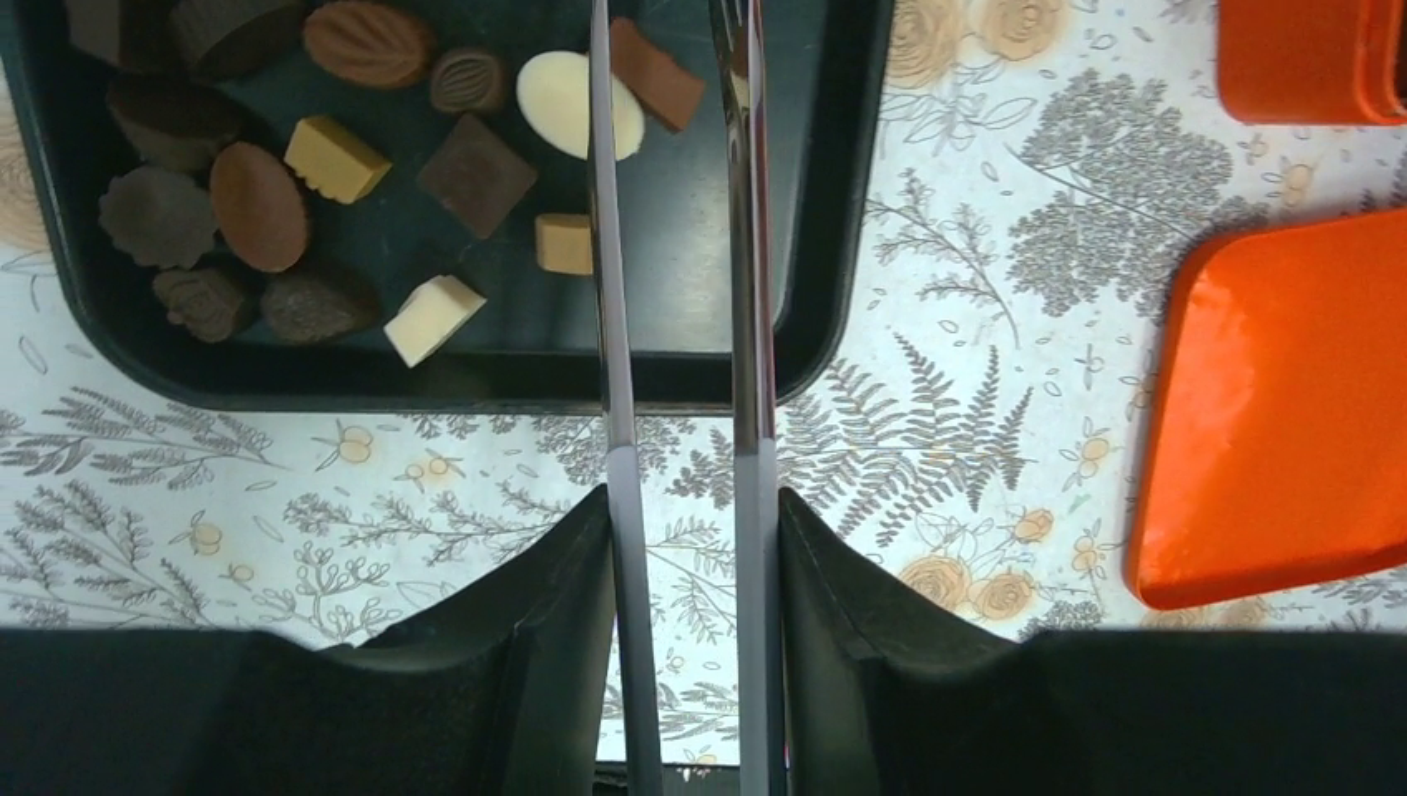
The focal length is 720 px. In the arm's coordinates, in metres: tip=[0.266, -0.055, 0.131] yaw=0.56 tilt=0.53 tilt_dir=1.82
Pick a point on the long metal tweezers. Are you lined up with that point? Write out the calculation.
Long metal tweezers: at (623, 456)
Spot straight below the gripper: (640, 337)
Error right in the picture ≈ -0.015 m
Error up in the picture ≈ 0.015 m (measured parallel to the ground, though from here the point appears below the landing spot)
Picture right, in the arm's axes = (cos(yaw), sin(yaw)) = (cos(0.56), sin(0.56)) = (0.847, 0.531)
Picture up, in the arm's axes = (-sin(yaw), cos(yaw)) = (-0.531, 0.847)
Move = error right × picture right + error up × picture up = -0.015 × (0.847, 0.531) + 0.015 × (-0.531, 0.847) = (-0.021, 0.005) m
Target = tip + move = (0.266, -0.055) + (-0.021, 0.005) = (0.245, -0.050) m
Length of the move = √((-0.021)² + 0.005²) = 0.022 m
Lined up (within 0.02 m)? 0.022 ≥ 0.02, so no
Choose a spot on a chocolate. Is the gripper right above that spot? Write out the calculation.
Chocolate: at (477, 178)
Spot straight below the gripper: (640, 337)
Error right in the picture ≈ -0.050 m
Error up in the picture ≈ 0.057 m
Picture right, in the arm's axes = (cos(yaw), sin(yaw)) = (cos(0.56), sin(0.56)) = (0.847, 0.531)
Picture up, in the arm's axes = (-sin(yaw), cos(yaw)) = (-0.531, 0.847)
Move = error right × picture right + error up × picture up = -0.050 × (0.847, 0.531) + 0.057 × (-0.531, 0.847) = (-0.073, 0.022) m
Target = tip + move = (0.266, -0.055) + (-0.073, 0.022) = (0.193, -0.033) m
Length of the move = √((-0.073)² + 0.022²) = 0.076 m
Lined up (within 0.02 m)? 0.076 ≥ 0.02, so no
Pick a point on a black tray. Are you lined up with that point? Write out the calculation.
Black tray: at (515, 365)
Spot straight below the gripper: (640, 337)
Error right in the picture ≈ -0.045 m
Error up in the picture ≈ -0.007 m
Picture right, in the arm's axes = (cos(yaw), sin(yaw)) = (cos(0.56), sin(0.56)) = (0.847, 0.531)
Picture up, in the arm's axes = (-sin(yaw), cos(yaw)) = (-0.531, 0.847)
Move = error right × picture right + error up × picture up = -0.045 × (0.847, 0.531) + (-0.007) × (-0.531, 0.847) = (-0.034, -0.030) m
Target = tip + move = (0.266, -0.055) + (-0.034, -0.030) = (0.232, -0.085) m
Length of the move = √((-0.034)² + (-0.030)²) = 0.045 m
Lined up (within 0.02 m)? 0.045 ≥ 0.02, so no
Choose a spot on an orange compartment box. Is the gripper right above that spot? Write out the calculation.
Orange compartment box: at (1273, 496)
Spot straight below the gripper: (640, 337)
Error right in the picture ≈ 0.303 m
Error up in the picture ≈ -0.091 m
Picture right, in the arm's axes = (cos(yaw), sin(yaw)) = (cos(0.56), sin(0.56)) = (0.847, 0.531)
Picture up, in the arm's axes = (-sin(yaw), cos(yaw)) = (-0.531, 0.847)
Move = error right × picture right + error up × picture up = 0.303 × (0.847, 0.531) + (-0.091) × (-0.531, 0.847) = (0.305, 0.084) m
Target = tip + move = (0.266, -0.055) + (0.305, 0.084) = (0.571, 0.029) m
Length of the move = √(0.305² + 0.084²) = 0.316 m
Lined up (within 0.02 m)? 0.316 ≥ 0.02, so no
